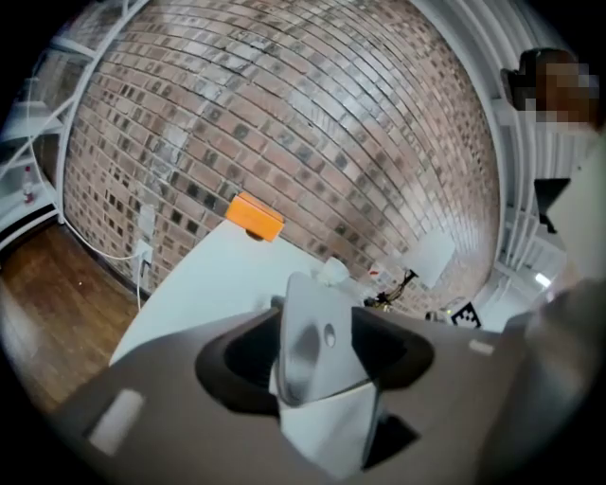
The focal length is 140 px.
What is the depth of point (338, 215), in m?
0.485
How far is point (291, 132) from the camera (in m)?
0.351
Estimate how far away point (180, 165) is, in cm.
31.7
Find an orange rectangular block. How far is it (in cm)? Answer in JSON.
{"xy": [255, 216], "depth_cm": 34.9}
